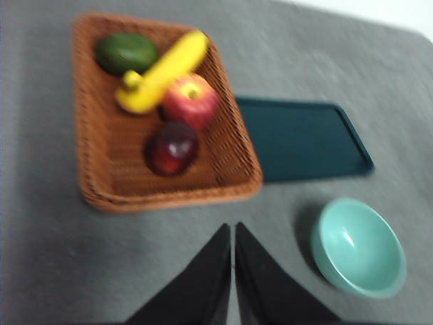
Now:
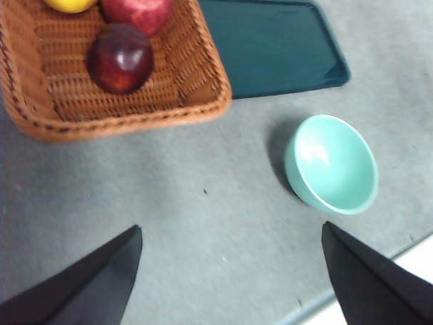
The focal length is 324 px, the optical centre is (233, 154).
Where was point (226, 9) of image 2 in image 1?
[259, 111]
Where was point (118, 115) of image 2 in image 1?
[164, 193]
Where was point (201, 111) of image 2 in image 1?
[235, 191]
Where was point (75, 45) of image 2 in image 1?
[137, 138]
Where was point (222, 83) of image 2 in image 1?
[254, 168]
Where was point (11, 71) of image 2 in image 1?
[88, 156]
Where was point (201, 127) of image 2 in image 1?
[234, 208]
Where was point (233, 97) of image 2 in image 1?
[264, 181]
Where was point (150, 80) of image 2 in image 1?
[193, 166]
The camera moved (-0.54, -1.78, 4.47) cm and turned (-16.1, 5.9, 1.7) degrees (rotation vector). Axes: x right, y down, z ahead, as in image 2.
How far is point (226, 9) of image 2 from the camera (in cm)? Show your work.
Same point in image 1: (259, 111)
Lens distortion: small
Without the rotation = (259, 111) rotated by (16.1, -5.9, -1.7) degrees = (223, 12)
Parallax in x = 223 - 226 = -3 px, too small to triangulate
Depth by eye: about 46.4 cm
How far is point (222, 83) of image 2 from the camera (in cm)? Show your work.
Same point in image 1: (254, 168)
Lens distortion: small
Without the rotation = (254, 168) rotated by (16.1, -5.9, -1.7) degrees = (220, 75)
Parallax in y = 75 - 83 = -8 px, too small to triangulate
Depth by eye: about 33.5 cm
